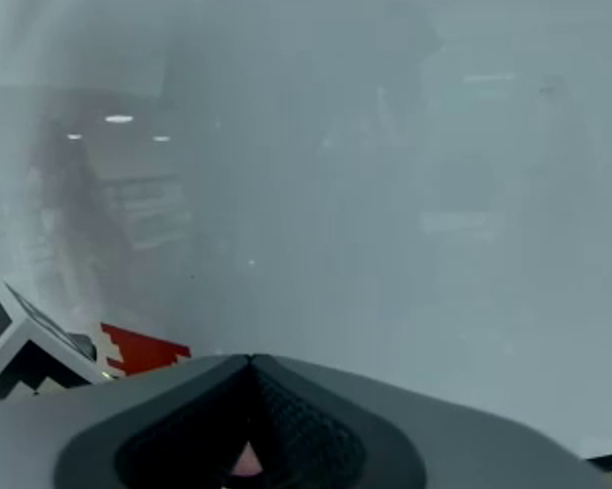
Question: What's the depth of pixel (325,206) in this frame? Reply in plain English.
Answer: Looking through the camera, pixel (325,206) is about 173 mm away.

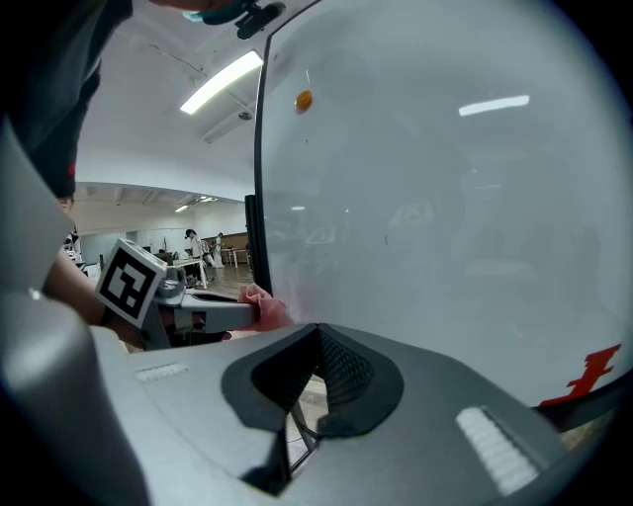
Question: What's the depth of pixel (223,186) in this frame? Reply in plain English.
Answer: Looking through the camera, pixel (223,186) is about 2948 mm away.

